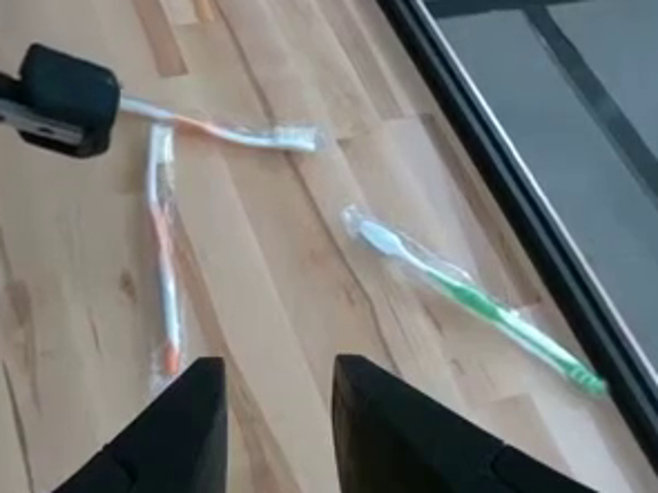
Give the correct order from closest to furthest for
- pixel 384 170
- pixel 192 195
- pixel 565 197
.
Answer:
pixel 192 195 < pixel 384 170 < pixel 565 197

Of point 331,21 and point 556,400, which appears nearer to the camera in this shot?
point 556,400

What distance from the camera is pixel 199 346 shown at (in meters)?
0.438

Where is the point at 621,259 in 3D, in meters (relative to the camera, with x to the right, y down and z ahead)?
(0.628, 0.031, 1.693)

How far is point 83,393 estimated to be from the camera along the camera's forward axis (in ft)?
1.324

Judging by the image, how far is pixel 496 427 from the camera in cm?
46.1

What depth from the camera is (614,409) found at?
48.8 cm

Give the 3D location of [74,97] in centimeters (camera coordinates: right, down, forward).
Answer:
(-9.8, -5.8, 27.1)

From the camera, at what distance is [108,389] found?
0.409m

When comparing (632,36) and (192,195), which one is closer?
(192,195)

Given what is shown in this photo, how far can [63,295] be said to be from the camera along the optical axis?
0.432 m

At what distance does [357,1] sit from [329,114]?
136 mm

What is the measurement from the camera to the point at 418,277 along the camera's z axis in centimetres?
50.4

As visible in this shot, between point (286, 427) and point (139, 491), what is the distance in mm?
371

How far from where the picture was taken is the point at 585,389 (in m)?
0.489

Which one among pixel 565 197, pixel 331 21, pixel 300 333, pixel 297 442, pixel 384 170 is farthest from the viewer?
pixel 565 197

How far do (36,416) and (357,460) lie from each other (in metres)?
0.341

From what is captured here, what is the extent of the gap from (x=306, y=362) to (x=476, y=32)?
1.692m

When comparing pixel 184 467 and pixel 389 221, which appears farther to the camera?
pixel 389 221

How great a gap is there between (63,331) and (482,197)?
31.3 centimetres

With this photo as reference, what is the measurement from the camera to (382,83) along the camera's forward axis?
0.593 m

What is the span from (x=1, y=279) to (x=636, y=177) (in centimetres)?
169.9

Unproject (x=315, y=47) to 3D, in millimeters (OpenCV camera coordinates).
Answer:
(-13, -159, 597)
